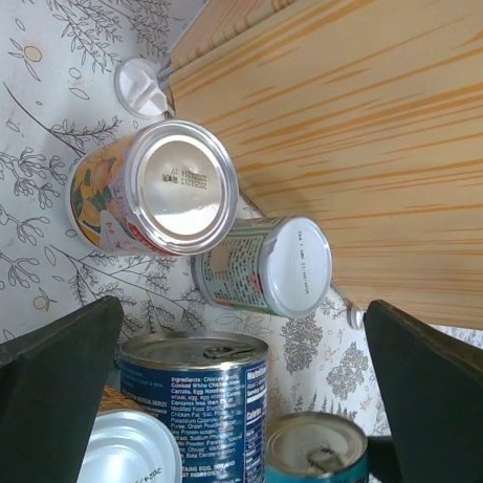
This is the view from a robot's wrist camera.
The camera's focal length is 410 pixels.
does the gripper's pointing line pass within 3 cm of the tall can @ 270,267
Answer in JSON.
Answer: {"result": false}
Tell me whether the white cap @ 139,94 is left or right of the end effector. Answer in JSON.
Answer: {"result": "left"}
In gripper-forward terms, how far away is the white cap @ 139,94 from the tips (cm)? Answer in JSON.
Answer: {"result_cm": 14.9}
